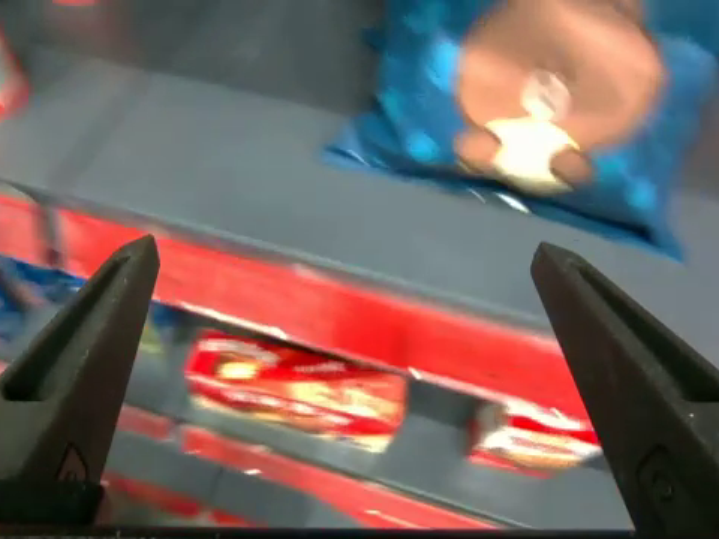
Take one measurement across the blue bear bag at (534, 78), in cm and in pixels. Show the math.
Real span: about 15.9 cm
Edge pixels: (380, 36), (699, 124)
Span in pixels = sqrt((699 - 380)^2 + (124 - 36)^2) = 331 px
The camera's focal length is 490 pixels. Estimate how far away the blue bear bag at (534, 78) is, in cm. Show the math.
Depth = focal length * real span / span in pixels = 490 * 15.9 / 331 = 23.5 cm
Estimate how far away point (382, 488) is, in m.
0.589
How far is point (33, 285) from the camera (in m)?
0.661
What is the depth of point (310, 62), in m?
0.358
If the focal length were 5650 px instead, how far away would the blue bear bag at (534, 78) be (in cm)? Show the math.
Depth = focal length * real span / span in pixels = 5650 * 15.9 / 331 = 271.4 cm
